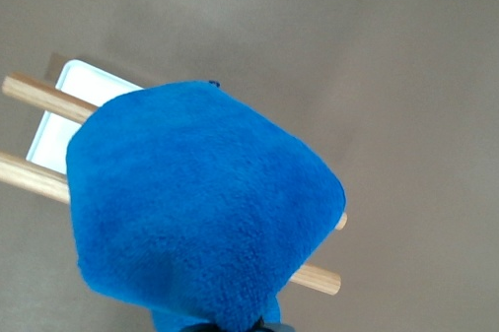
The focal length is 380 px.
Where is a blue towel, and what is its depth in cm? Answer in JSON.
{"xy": [201, 205], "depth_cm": 15.6}
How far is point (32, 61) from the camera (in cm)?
31.2
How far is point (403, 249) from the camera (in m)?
0.421
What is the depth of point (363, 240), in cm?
40.8
